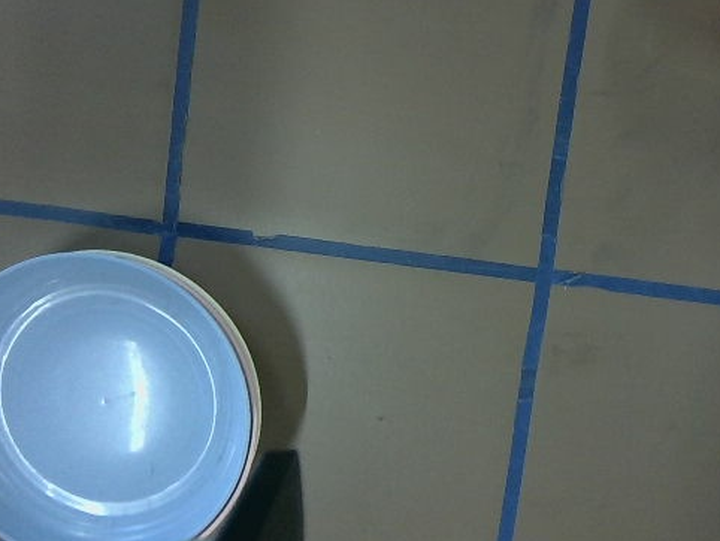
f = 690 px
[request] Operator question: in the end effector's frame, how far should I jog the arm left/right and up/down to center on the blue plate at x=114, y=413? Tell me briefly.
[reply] Go 0.242m to the left and 0.109m down.
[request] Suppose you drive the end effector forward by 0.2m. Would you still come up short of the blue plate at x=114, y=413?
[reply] yep
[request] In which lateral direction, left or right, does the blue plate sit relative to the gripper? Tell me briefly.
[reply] My answer: left.
